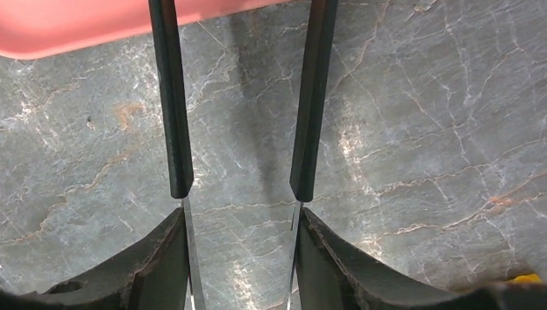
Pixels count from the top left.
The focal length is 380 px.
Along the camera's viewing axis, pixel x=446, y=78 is 16 cm out.
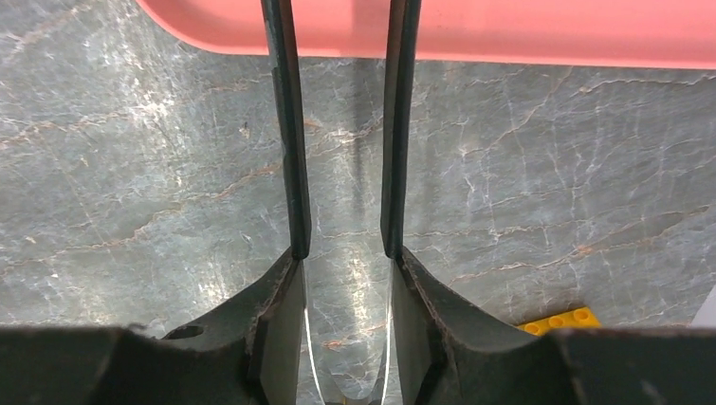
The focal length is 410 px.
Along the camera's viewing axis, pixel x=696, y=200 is 23 cm out.
